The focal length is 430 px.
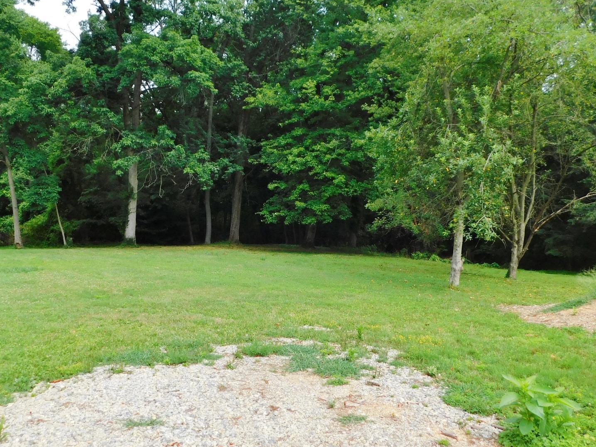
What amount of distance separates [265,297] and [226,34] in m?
21.1

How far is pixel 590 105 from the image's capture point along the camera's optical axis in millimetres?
13712

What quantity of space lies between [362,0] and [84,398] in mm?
22812

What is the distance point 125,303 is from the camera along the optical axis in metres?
8.92

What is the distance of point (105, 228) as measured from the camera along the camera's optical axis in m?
29.6

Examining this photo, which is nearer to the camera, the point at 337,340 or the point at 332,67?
the point at 337,340

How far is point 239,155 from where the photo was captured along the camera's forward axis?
88.8 ft

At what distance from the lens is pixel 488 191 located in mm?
11022

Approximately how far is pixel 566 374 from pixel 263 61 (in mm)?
26729

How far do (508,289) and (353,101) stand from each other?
530 inches

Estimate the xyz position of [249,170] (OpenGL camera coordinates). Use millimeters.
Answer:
(-3494, 3780, -30827)

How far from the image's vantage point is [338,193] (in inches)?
942

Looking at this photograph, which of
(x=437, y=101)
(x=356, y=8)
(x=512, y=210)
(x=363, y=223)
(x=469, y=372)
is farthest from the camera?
(x=363, y=223)

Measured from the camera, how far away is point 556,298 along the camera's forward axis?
39.0 ft

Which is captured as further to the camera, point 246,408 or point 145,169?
point 145,169

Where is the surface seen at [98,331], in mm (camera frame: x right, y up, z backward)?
(-3262, -1762, -6768)

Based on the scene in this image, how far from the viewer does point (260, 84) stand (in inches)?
1109

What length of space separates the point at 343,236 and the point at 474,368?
26.1 m

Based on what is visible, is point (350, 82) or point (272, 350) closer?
point (272, 350)

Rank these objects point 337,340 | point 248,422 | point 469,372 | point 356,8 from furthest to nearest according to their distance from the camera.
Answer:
point 356,8, point 337,340, point 469,372, point 248,422

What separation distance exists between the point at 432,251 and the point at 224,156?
1404 cm

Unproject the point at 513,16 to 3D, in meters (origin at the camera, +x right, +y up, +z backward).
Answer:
(5.49, 5.30, -11.82)

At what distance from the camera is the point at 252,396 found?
4.49 metres
